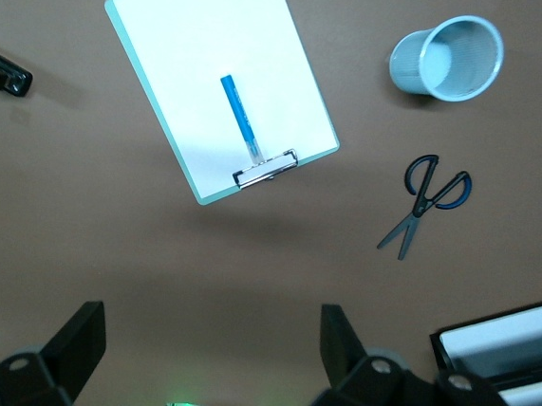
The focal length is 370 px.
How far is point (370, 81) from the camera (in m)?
0.501
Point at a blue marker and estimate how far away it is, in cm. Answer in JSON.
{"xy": [226, 81], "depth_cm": 49.8}
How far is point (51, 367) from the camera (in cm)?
11.2
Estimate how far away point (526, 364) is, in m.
0.563
